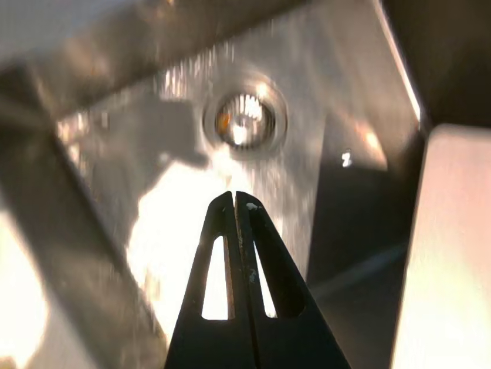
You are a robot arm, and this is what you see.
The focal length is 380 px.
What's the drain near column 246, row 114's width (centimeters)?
I'd put it at 11.3 cm.

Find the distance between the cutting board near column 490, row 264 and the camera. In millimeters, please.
I'd estimate 339 mm.

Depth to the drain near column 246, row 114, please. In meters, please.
Around 0.506 m.

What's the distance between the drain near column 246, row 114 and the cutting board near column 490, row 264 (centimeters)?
The distance is about 31.7 cm.

